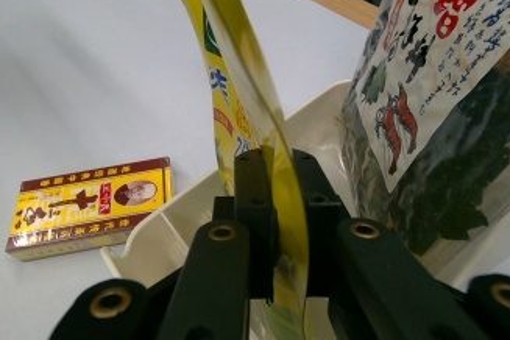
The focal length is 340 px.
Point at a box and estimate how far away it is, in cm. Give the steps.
Pixel: (81, 209)
Opposite edges: (82, 172), (95, 247)
Size in the image = √((95 − 82)² + (247 − 172)²) = 76 px
True size ≈ 6.1 cm
Depth = focal length × true size ÷ size in the image = 340 × 6.1 ÷ 76 = 27.3 cm
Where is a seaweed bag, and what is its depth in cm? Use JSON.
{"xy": [457, 109], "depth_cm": 12.7}
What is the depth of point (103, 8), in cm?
45.5
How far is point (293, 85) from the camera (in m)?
0.351
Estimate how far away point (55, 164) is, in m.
0.309
